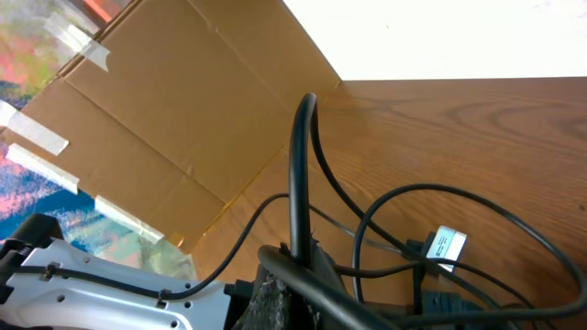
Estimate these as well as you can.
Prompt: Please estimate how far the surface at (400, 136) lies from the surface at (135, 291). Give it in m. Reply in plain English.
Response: The estimated distance from the surface at (135, 291) to the surface at (400, 136) is 0.593 m.

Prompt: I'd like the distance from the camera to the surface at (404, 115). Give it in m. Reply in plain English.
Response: The photo places the surface at (404, 115) at a depth of 0.709 m.

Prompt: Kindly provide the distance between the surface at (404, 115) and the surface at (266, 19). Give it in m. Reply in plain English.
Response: The surface at (404, 115) and the surface at (266, 19) sit about 0.519 m from each other.

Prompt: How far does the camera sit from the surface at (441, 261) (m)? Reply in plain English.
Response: From the viewpoint of this photo, the surface at (441, 261) is 0.270 m away.

